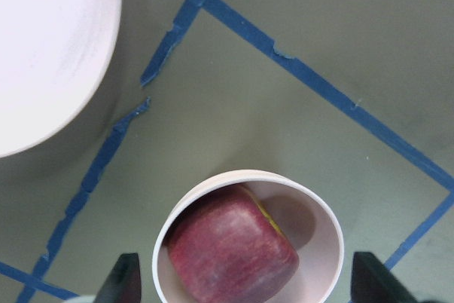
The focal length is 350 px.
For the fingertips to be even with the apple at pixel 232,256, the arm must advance 44mm.
